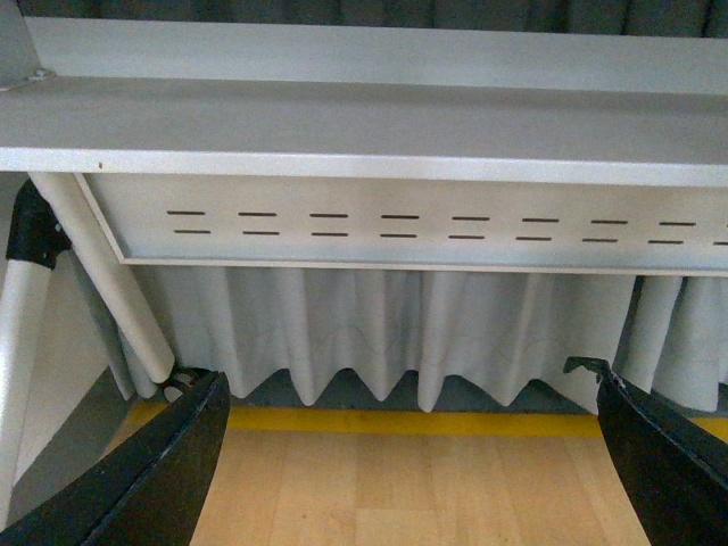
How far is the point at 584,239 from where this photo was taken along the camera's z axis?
0.57 m

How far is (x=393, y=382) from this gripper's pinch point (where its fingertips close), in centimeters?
72.5

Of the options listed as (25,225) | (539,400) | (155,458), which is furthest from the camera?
(539,400)

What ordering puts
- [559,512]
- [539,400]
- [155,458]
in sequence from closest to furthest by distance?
1. [155,458]
2. [559,512]
3. [539,400]

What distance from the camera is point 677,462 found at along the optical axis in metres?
0.07

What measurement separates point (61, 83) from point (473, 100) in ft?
1.55

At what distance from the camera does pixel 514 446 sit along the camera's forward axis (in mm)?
773

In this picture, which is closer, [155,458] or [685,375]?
[155,458]

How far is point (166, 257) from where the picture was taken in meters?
0.58

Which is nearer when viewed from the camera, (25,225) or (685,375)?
(25,225)

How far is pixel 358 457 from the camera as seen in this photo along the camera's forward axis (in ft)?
2.44

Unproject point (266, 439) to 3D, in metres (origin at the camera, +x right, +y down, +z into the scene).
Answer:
(-0.165, 0.272, 0.770)

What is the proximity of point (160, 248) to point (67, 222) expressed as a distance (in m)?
0.10

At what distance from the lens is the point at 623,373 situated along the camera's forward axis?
75.5 cm

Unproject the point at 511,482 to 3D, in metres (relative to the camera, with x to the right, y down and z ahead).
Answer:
(0.234, 0.322, 0.715)

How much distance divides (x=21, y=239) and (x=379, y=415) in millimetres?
597

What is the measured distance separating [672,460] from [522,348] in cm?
70.0

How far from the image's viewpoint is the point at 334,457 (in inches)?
29.28

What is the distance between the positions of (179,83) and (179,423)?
0.55 metres

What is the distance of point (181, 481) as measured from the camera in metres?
0.08

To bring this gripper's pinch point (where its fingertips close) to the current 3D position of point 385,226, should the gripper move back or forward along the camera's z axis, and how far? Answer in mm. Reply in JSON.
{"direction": "forward", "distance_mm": 455}

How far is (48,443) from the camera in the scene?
0.59 meters

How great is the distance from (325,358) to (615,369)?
495 mm

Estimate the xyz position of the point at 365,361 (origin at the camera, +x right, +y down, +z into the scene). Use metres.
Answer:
(0.004, 0.141, 0.786)

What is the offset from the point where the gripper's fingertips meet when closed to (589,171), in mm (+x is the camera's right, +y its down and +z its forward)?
(176, -110, 266)

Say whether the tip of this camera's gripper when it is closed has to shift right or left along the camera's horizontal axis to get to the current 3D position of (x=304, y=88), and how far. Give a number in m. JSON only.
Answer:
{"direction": "left", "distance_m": 0.079}
